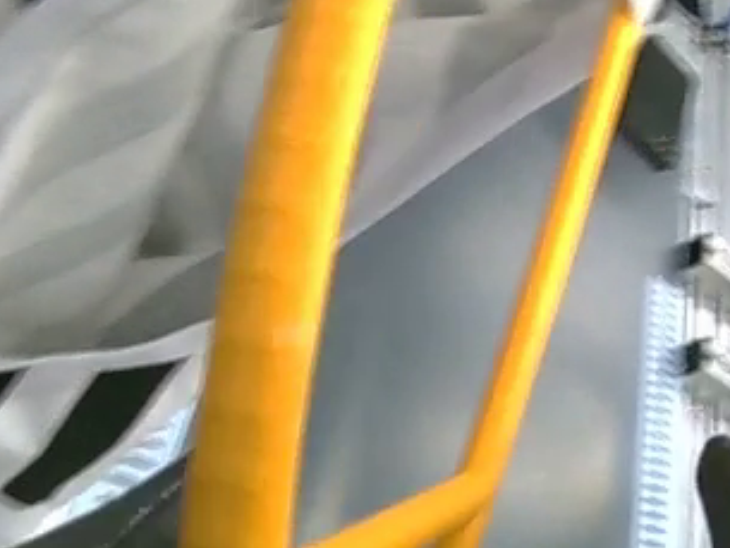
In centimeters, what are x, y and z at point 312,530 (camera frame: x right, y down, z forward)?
(-2.8, 13.9, 50.9)

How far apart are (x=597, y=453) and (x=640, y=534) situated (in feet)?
0.22

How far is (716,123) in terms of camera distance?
3.003 ft

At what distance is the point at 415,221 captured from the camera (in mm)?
633

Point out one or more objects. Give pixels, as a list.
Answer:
- yellow bar (283, 415)

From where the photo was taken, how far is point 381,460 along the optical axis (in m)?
0.55

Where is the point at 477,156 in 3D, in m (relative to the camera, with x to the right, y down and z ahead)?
(0.085, -0.087, 0.693)

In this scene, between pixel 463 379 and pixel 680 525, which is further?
pixel 680 525

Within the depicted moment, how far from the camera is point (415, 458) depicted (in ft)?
1.85

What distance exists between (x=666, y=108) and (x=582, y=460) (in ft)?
1.27

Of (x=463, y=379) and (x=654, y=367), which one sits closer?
(x=463, y=379)

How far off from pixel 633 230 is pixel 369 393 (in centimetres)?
32.4

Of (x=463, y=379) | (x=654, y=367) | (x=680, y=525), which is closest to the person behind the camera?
(x=463, y=379)

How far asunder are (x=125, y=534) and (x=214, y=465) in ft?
0.10

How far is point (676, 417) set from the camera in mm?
717

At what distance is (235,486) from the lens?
7.2 centimetres

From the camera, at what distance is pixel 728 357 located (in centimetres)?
75.4

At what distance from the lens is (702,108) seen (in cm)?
91.0
